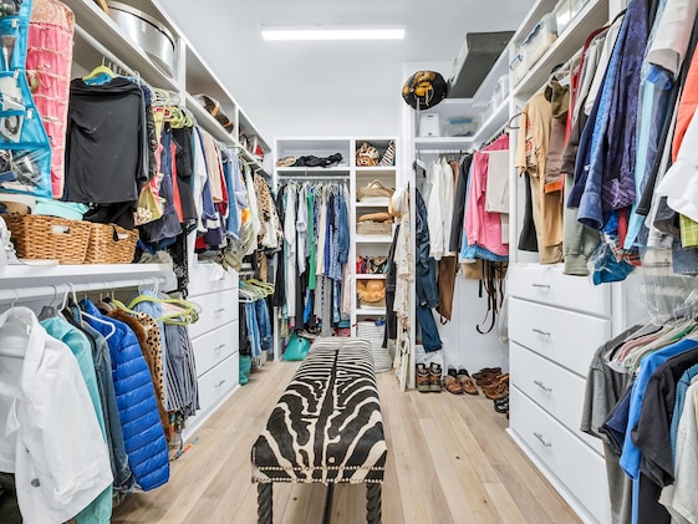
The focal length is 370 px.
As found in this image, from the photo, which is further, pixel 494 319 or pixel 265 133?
pixel 265 133

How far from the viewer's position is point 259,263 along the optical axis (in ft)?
11.2

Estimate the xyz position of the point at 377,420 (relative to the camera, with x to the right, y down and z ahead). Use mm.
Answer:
(92, 500, 1173)

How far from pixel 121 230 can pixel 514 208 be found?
1893 mm

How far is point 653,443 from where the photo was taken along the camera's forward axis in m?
0.74

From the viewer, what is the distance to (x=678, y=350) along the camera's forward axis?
2.75 feet

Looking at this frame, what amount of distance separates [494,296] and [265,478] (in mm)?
2140

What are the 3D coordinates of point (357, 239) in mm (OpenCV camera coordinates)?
(89, -218, 3628)

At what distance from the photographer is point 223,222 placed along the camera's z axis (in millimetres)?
2330

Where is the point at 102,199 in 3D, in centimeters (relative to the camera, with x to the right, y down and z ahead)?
(-92, -23, 142)

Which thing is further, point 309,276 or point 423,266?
point 309,276

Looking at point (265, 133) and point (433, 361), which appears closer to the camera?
point (433, 361)

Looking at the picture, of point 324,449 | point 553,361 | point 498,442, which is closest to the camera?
point 324,449

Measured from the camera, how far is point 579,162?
1.08 m

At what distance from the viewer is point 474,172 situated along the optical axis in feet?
7.55

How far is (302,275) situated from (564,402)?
2613 mm

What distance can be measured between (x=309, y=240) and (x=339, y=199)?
491 millimetres

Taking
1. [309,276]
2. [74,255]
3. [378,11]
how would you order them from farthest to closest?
[309,276] → [378,11] → [74,255]

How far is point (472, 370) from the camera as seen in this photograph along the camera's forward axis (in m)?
2.96

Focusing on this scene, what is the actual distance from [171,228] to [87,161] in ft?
1.32

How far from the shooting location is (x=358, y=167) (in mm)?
3678

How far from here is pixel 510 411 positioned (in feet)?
6.65

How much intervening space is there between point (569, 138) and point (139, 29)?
6.26ft
